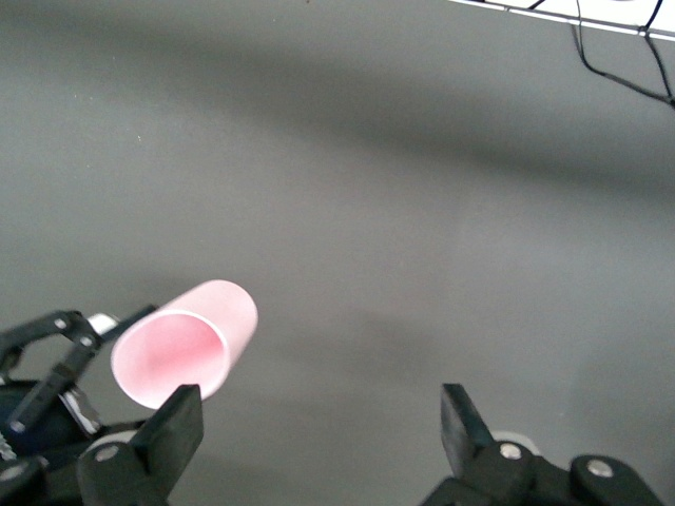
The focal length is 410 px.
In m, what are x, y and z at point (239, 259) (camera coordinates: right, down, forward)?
(-0.137, 0.007, 0.559)

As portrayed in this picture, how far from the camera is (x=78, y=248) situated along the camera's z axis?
22.37 inches

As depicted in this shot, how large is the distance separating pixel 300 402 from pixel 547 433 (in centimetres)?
35.1

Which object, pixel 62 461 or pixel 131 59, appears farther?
pixel 131 59

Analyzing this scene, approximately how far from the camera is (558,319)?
547 millimetres

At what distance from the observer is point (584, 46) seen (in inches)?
19.85

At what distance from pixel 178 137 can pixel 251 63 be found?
0.14 meters

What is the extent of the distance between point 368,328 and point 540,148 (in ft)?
1.07

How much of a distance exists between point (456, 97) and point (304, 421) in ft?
1.60

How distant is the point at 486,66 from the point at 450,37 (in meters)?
0.06

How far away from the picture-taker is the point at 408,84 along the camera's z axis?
522 mm

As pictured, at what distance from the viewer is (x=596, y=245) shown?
533 millimetres

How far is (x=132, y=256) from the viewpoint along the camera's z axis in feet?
1.85

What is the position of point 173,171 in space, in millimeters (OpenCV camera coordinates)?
(-225, -113, 549)

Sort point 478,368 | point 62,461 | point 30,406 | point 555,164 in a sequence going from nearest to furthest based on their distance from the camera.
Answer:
point 62,461 → point 30,406 → point 555,164 → point 478,368

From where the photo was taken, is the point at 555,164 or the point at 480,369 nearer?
the point at 555,164

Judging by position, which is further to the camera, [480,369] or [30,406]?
[480,369]

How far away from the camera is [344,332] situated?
0.56 meters

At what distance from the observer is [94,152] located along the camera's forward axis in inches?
21.72

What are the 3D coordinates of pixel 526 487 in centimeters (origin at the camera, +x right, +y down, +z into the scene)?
(4.3, 5.4, 9.3)

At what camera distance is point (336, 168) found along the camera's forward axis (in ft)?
1.76

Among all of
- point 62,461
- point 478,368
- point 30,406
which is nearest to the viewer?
point 62,461

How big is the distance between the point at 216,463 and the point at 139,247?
0.33 meters
